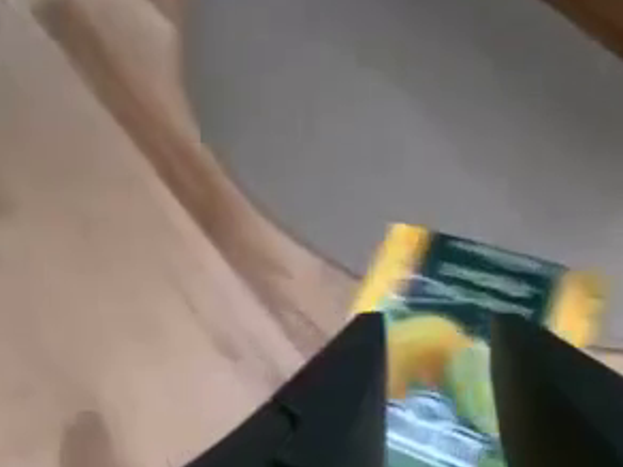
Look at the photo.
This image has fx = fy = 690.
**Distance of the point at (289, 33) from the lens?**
28.3 cm.

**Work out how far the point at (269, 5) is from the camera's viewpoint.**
29.6 cm.

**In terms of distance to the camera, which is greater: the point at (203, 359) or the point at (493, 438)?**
The point at (203, 359).

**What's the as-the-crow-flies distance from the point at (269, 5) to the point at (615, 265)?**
18.0 cm.

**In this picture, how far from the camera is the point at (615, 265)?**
19.4 cm.

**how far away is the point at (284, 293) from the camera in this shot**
22.0 cm.

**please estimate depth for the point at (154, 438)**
20.6 cm.

